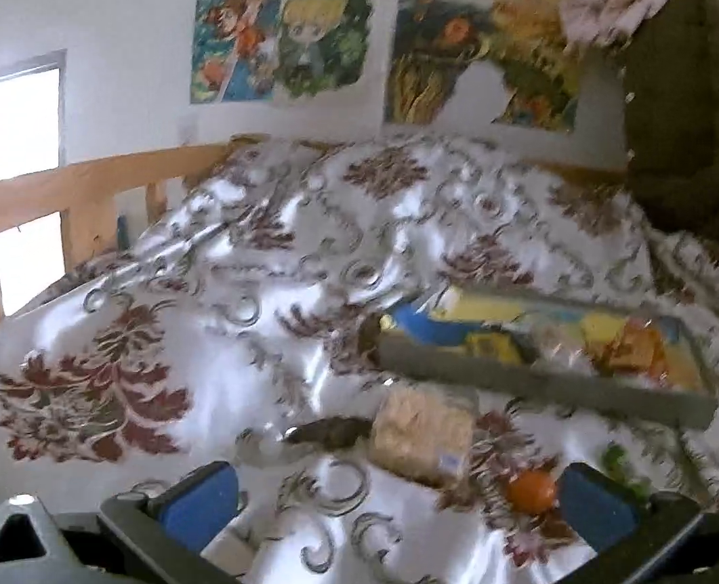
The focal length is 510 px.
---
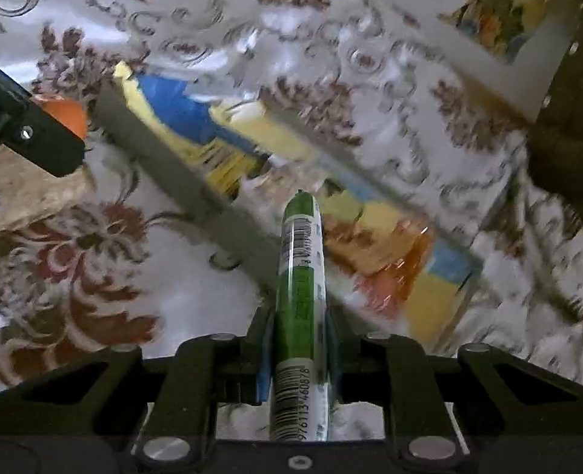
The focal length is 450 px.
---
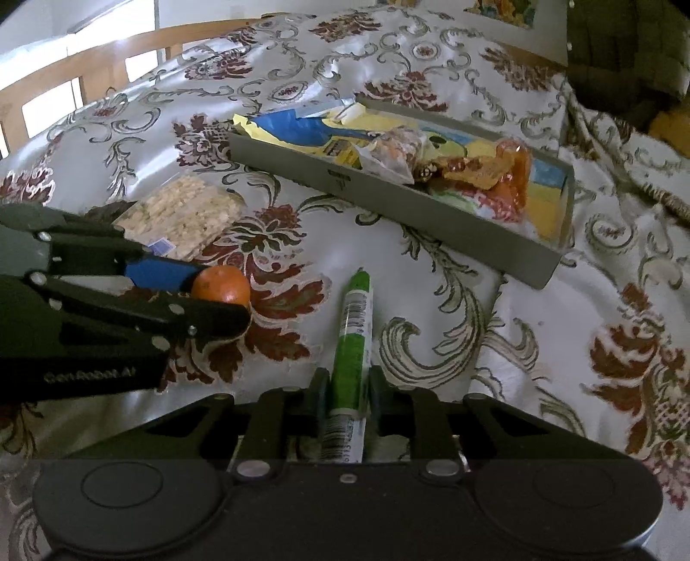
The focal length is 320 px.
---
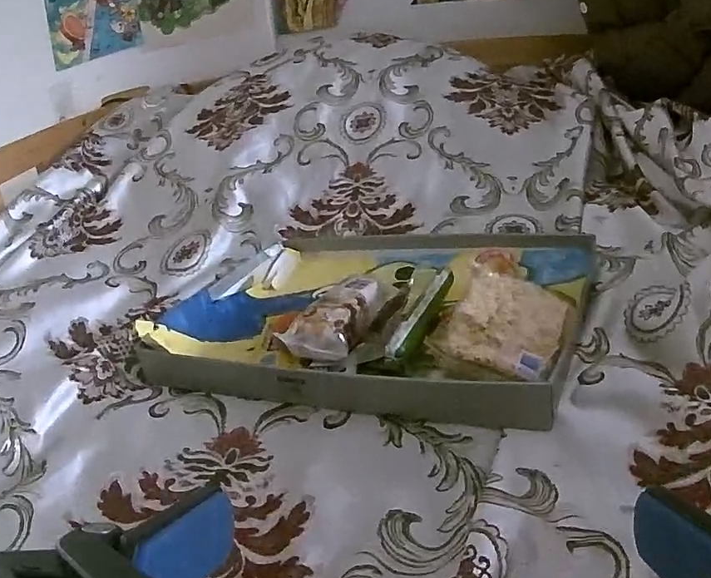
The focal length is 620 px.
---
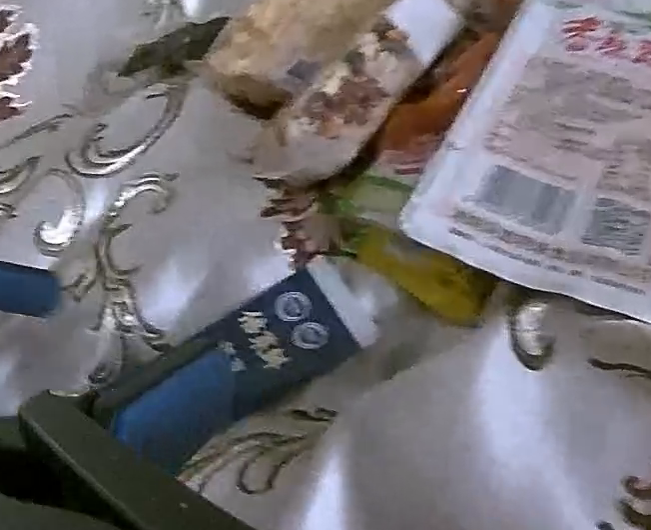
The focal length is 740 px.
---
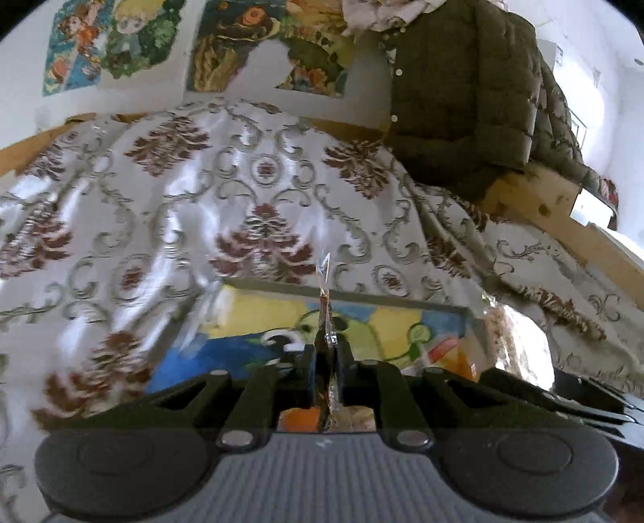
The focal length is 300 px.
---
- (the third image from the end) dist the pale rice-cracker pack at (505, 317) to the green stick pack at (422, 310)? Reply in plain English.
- Approximately 0.064 meters.
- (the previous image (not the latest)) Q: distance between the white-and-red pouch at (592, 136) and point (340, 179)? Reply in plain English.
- Somewhere around 0.102 meters.
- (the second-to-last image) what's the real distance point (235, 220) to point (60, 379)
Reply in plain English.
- 0.096 meters or so.
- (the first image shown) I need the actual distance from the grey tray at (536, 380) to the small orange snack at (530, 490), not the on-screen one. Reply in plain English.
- They're about 0.147 meters apart.
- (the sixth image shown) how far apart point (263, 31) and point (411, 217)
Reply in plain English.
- About 0.767 meters apart.
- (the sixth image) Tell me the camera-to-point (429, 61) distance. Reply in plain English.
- About 0.587 meters.
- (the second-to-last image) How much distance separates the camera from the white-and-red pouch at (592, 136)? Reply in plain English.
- The depth is 0.248 meters.
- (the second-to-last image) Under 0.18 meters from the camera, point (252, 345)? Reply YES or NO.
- NO.
